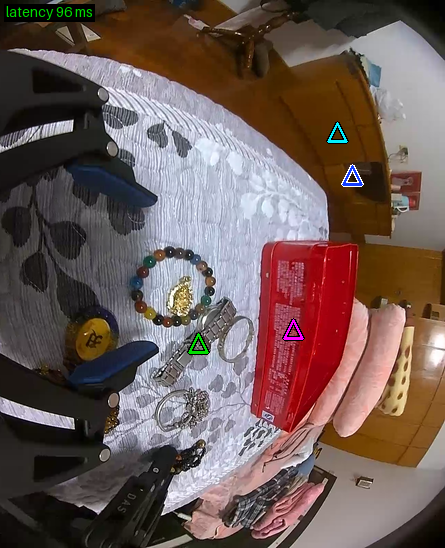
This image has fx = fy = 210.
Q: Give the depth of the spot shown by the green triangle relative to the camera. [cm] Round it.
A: The spot shown by the green triangle sits about 16 cm away.
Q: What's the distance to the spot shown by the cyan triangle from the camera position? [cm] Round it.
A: The camera is 103 cm from the spot shown by the cyan triangle.
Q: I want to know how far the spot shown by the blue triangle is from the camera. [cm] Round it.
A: The spot shown by the blue triangle sits about 152 cm away.
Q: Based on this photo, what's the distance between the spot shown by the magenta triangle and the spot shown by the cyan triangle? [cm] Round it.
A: About 157 cm apart.
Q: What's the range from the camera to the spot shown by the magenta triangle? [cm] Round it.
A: About 19 cm.
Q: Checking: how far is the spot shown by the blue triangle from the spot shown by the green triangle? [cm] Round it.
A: About 216 cm, straight-line.
